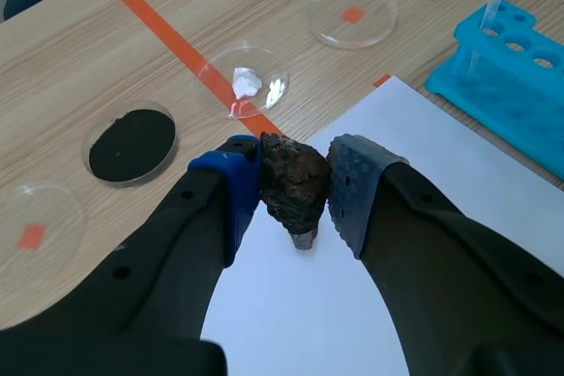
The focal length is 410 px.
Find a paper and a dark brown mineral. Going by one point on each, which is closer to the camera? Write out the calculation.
Paper: at (298, 318), depth ~ 27.9 cm
Dark brown mineral: at (295, 173), depth ~ 14.2 cm
Comparison: 14.2 < 27.9
Answer: dark brown mineral
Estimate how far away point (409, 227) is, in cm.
10.1
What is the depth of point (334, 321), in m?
0.28
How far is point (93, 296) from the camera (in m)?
0.07
